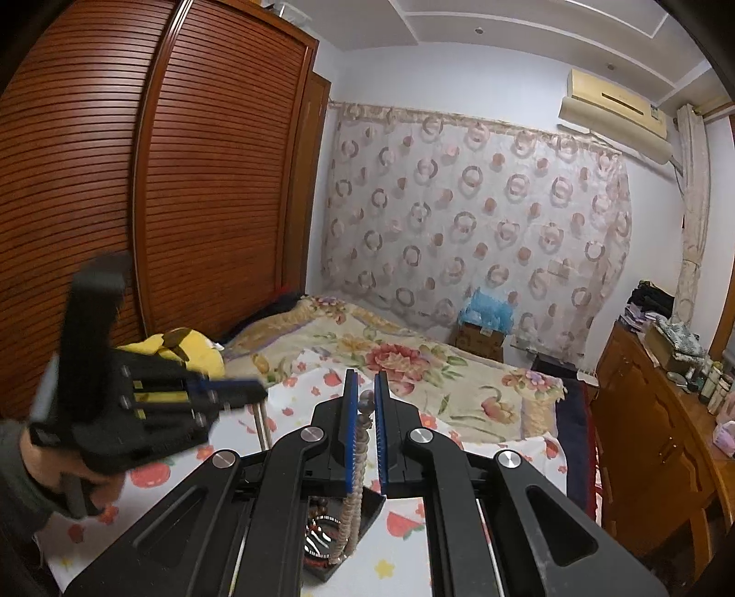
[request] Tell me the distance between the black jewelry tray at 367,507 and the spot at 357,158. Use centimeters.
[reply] 219.1
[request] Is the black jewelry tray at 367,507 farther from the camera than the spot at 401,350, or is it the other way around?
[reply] spot at 401,350
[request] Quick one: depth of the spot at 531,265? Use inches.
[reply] 66.1
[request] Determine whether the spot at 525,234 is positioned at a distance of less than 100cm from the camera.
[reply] no
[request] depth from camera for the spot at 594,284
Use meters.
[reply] 1.448
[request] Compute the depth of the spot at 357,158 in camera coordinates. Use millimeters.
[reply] 1962
